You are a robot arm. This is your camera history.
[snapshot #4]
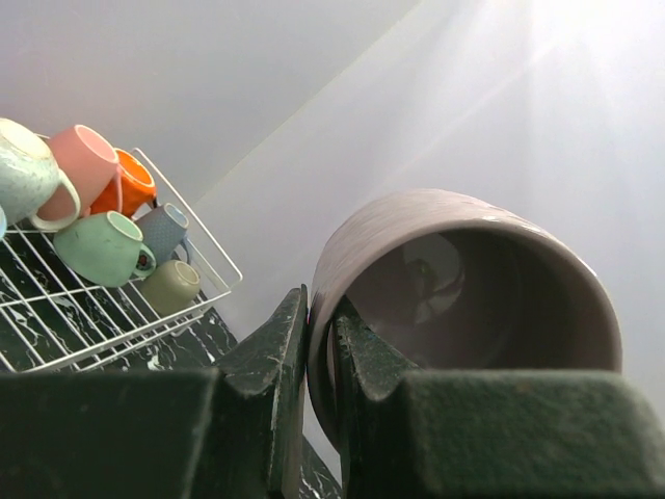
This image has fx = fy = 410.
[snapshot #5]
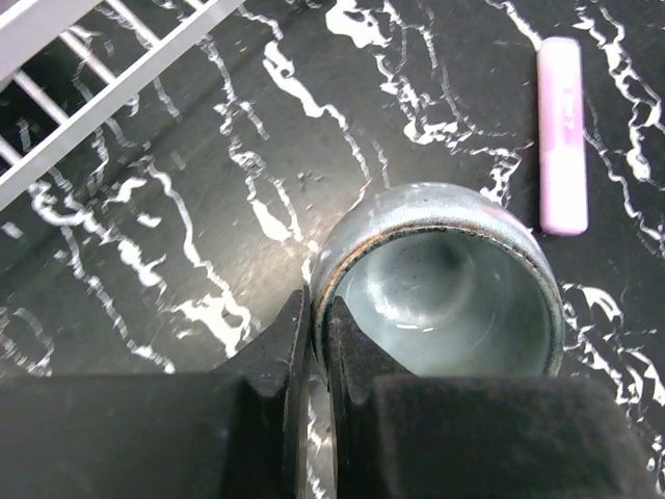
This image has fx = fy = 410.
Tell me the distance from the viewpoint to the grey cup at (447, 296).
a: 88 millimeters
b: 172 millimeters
b: 172 millimeters
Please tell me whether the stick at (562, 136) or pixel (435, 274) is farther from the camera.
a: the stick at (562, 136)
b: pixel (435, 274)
a: the stick at (562, 136)
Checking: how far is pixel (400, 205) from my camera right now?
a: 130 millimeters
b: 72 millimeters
a: 130 millimeters
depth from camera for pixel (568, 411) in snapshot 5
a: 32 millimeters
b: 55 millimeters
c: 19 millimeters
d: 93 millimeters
a: 32 millimeters
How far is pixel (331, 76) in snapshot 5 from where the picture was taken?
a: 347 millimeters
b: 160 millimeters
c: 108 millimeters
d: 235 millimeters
d: 235 millimeters
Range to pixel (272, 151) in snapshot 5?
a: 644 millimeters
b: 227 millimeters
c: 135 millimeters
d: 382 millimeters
b: 227 millimeters
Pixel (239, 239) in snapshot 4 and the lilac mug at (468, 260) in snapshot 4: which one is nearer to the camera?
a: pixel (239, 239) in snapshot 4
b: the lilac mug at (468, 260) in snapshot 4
b: the lilac mug at (468, 260) in snapshot 4
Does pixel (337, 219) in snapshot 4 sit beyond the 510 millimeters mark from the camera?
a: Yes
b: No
a: Yes
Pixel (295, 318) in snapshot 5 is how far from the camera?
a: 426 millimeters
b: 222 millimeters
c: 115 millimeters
c: 115 millimeters
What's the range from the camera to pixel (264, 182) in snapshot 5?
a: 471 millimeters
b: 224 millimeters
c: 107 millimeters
b: 224 millimeters
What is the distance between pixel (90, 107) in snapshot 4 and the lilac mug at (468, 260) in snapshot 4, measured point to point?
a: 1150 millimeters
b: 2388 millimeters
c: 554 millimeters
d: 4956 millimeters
c: 554 millimeters
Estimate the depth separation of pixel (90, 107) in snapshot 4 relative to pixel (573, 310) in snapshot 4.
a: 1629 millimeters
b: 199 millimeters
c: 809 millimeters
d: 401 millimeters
d: 401 millimeters
